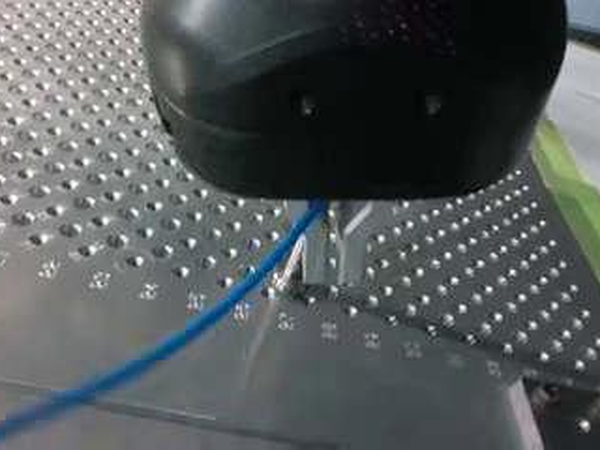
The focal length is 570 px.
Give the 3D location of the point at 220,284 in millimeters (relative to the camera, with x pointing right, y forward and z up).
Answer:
(-36, 254, -27)

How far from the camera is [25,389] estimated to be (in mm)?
188

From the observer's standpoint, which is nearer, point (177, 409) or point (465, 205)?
point (177, 409)

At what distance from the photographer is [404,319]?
0.887 ft

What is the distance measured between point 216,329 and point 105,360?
4.6cm

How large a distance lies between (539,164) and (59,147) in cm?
34.8

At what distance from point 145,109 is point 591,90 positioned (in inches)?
21.70

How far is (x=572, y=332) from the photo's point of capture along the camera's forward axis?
30.2 centimetres

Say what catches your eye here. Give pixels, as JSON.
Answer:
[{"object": "blue cable", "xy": [195, 325]}]

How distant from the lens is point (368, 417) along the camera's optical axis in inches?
8.71

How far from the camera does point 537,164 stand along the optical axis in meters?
0.450

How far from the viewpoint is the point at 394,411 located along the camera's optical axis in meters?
0.227

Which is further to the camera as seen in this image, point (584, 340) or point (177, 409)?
point (584, 340)

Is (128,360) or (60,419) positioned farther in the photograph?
(128,360)

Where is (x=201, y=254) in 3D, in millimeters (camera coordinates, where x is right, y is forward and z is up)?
(-46, 262, -13)

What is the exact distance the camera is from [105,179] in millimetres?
283

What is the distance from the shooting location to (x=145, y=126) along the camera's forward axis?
326 millimetres

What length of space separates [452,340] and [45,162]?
214mm
